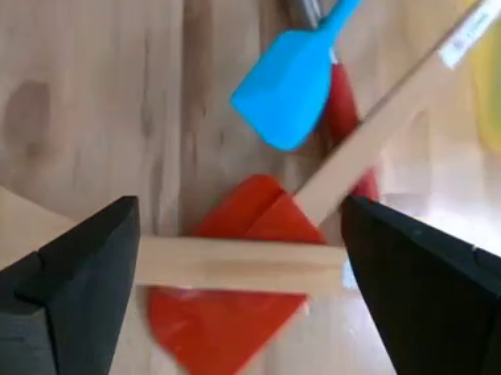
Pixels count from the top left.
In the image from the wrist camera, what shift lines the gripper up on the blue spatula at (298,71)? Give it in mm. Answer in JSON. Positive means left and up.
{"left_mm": -29, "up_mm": 16}

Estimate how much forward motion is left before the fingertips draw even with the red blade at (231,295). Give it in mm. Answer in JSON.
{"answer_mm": 51}

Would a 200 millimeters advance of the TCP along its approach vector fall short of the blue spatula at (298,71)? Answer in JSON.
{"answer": false}

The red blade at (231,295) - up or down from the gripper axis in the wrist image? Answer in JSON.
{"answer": "down"}

